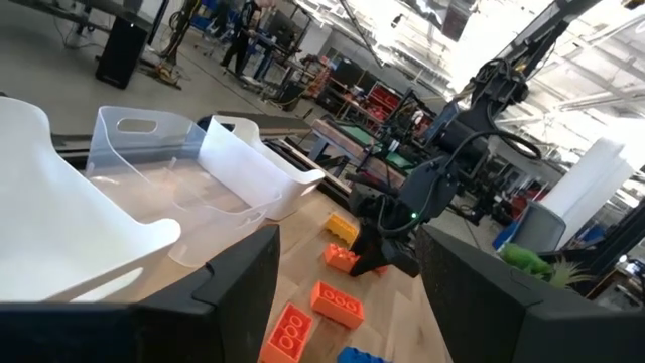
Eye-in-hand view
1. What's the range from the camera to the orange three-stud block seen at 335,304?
Around 38.4 cm.
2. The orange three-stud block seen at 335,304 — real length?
close to 6.7 cm
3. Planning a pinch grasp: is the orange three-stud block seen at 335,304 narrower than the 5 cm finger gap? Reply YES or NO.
YES
